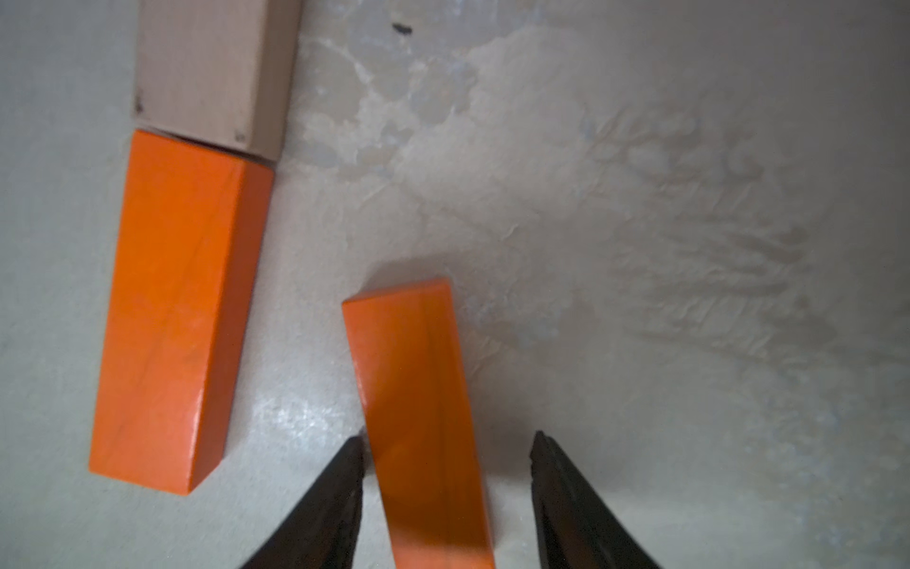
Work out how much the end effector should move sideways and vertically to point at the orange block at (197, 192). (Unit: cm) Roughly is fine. left by 6 cm / up by 7 cm
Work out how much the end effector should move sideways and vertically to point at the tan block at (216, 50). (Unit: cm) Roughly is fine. left by 6 cm / up by 10 cm
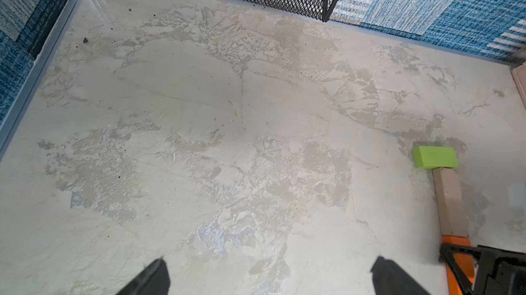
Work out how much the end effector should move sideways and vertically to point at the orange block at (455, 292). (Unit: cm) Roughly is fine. right by 22 cm / down by 20 cm
